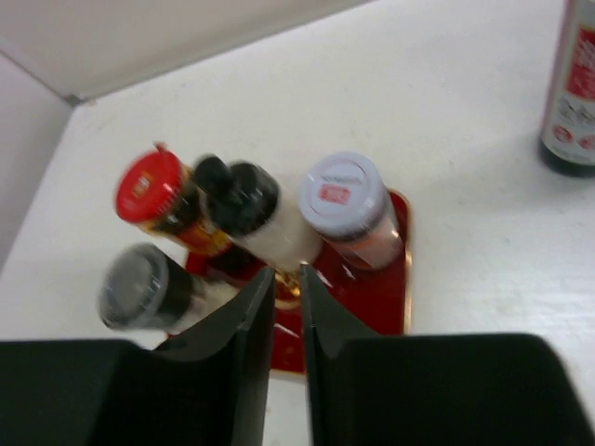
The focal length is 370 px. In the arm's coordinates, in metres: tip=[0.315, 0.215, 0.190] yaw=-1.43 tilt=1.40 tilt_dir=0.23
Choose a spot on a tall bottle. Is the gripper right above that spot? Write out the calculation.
Tall bottle: at (246, 204)
Going straight down, the gripper lands at: (392, 348)
Gap right in the picture ≈ -0.066 m
Gap up in the picture ≈ 0.087 m
Picture right, in the arm's axes = (cos(yaw), sin(yaw)) = (cos(-1.43), sin(-1.43)) = (0.140, -0.990)
Picture up, in the arm's axes = (-sin(yaw), cos(yaw)) = (0.990, 0.140)
Move = gap right · picture right + gap up · picture up = -0.066 · (0.140, -0.990) + 0.087 · (0.990, 0.140) = (0.077, 0.078) m
New position = tip + move = (0.315, 0.215) + (0.077, 0.078) = (0.392, 0.293) m
Distance to move = √(0.077² + 0.078²) = 0.110 m
Lined up (within 0.02 m)? 0.110 ≥ 0.02, so no
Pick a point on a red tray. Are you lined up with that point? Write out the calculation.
Red tray: at (376, 296)
Going straight down, the gripper lands at: (392, 348)
Gap right in the picture ≈ -0.007 m
Gap up in the picture ≈ 0.042 m
Picture right, in the arm's axes = (cos(yaw), sin(yaw)) = (cos(-1.43), sin(-1.43)) = (0.140, -0.990)
Picture up, in the arm's axes = (-sin(yaw), cos(yaw)) = (0.990, 0.140)
Move = gap right · picture right + gap up · picture up = -0.007 · (0.140, -0.990) + 0.042 · (0.990, 0.140) = (0.041, 0.013) m
New position = tip + move = (0.315, 0.215) + (0.041, 0.013) = (0.356, 0.228) m
Distance to move = √(0.041² + 0.013²) = 0.043 m
Lined up (within 0.02 m)? 0.043 ≥ 0.02, so no
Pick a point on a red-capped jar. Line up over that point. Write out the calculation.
Red-capped jar: at (158, 197)
Going straight down, the gripper lands at: (392, 348)
Gap right in the picture ≈ -0.129 m
Gap up in the picture ≈ 0.096 m
Picture right, in the arm's axes = (cos(yaw), sin(yaw)) = (cos(-1.43), sin(-1.43)) = (0.140, -0.990)
Picture up, in the arm's axes = (-sin(yaw), cos(yaw)) = (0.990, 0.140)
Move = gap right · picture right + gap up · picture up = -0.129 · (0.140, -0.990) + 0.096 · (0.990, 0.140) = (0.077, 0.141) m
New position = tip + move = (0.315, 0.215) + (0.077, 0.141) = (0.392, 0.356) m
Distance to move = √(0.077² + 0.141²) = 0.161 m
Already lined up (within 0.02 m)? 0.161 ≥ 0.02, so no
